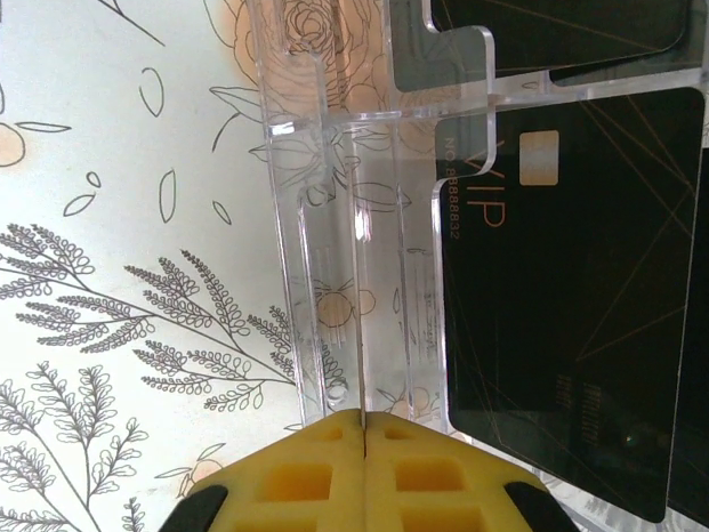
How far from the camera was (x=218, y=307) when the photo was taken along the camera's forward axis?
0.399 feet

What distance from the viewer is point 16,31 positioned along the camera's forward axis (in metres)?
0.094

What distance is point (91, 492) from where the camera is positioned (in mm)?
118

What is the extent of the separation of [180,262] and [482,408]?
3.47 inches

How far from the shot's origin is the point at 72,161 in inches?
4.01

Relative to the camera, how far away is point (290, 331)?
13.1cm

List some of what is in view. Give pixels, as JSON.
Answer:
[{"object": "clear slotted rack", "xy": [333, 218]}]

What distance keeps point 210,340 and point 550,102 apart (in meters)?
0.101

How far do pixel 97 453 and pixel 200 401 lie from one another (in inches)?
1.11

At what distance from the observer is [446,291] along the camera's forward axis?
0.116 metres

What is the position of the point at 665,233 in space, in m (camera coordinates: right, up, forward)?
(0.055, 0.006, 0.078)

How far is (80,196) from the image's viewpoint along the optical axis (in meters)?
0.104

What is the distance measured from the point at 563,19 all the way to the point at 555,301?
0.181 feet

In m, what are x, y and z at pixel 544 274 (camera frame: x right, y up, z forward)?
(0.041, -0.002, 0.096)

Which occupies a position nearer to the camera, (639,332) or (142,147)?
(639,332)

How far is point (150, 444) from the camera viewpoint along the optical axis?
0.400ft

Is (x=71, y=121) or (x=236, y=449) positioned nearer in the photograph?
(x=71, y=121)

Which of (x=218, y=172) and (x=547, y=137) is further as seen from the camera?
(x=218, y=172)
